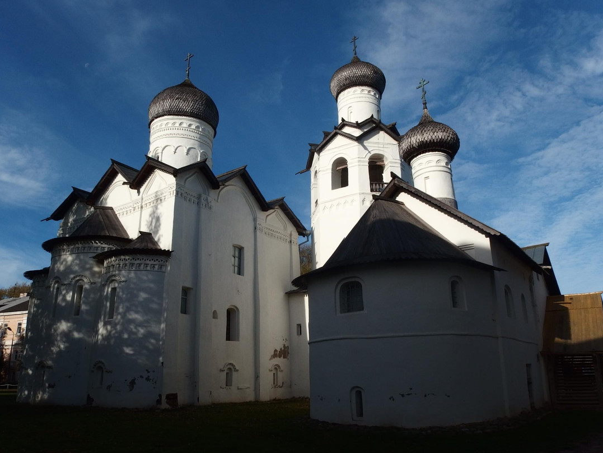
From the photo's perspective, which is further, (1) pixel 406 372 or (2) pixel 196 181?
(2) pixel 196 181

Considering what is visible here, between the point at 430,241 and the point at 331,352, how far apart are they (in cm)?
309

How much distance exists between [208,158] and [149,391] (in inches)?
357

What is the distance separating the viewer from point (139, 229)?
14.5 metres

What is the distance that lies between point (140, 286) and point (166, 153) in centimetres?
633

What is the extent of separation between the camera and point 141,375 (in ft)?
39.1

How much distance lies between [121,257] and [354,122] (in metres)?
9.81

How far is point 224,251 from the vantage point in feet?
49.9

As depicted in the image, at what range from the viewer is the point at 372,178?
683 inches

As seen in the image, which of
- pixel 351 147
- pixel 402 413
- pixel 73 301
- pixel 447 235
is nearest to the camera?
pixel 402 413

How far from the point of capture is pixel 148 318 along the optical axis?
12.4m

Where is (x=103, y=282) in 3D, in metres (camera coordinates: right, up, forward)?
(-5.68, -1.62, 13.29)

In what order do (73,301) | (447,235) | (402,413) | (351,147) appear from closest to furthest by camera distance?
1. (402,413)
2. (447,235)
3. (73,301)
4. (351,147)

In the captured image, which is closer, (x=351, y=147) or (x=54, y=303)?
(x=54, y=303)

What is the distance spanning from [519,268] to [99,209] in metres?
12.9

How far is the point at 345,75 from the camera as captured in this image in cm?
1831

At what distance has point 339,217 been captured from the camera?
637 inches

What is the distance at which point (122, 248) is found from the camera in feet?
44.1

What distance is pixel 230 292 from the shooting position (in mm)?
15025

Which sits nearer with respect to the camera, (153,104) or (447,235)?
(447,235)

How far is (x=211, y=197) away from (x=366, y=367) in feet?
27.7

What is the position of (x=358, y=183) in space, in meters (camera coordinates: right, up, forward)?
(1.97, 1.51, 16.11)

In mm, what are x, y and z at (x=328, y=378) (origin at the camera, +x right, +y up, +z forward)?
(546, -3085, 9375)
